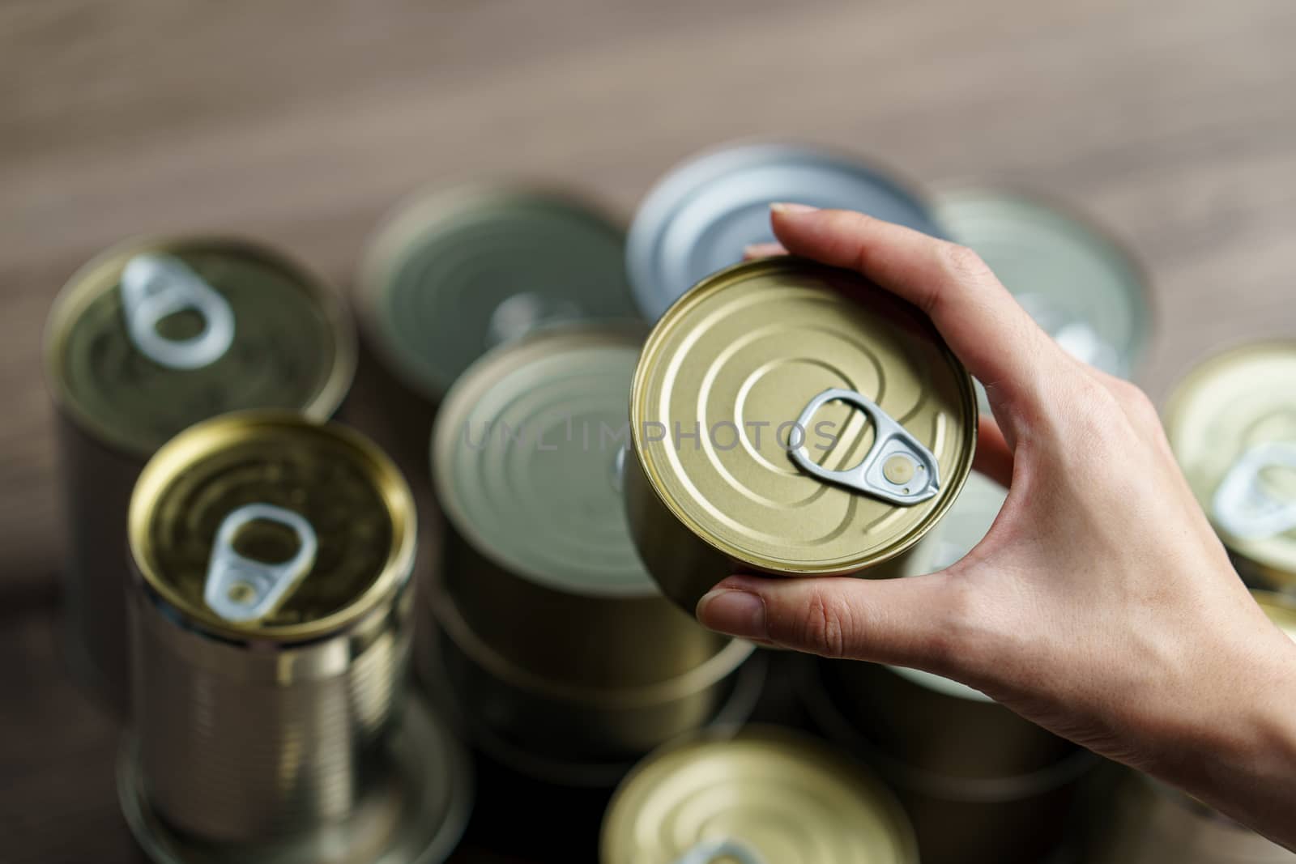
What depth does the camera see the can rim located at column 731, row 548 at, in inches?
Around 18.6 in
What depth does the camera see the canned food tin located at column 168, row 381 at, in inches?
Around 23.8 in
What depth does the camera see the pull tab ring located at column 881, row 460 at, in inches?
Around 19.1 in
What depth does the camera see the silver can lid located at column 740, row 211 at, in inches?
Around 26.0 in
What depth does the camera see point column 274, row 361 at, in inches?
Around 24.1 in
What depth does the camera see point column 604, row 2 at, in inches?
Around 31.8 in
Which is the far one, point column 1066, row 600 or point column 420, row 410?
Point column 420, row 410
